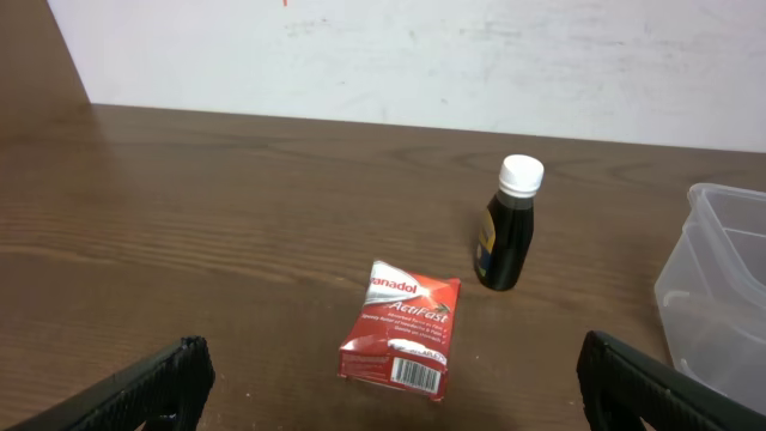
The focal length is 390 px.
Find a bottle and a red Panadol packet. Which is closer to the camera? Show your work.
Bottle: at (506, 229), depth: about 29.0 cm
Red Panadol packet: at (395, 348), depth: about 24.1 cm
Compare the depths: 24.1 < 29.0
Closer: red Panadol packet
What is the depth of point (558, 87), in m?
0.532
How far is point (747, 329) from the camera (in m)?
0.210
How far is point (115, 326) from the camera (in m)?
0.288
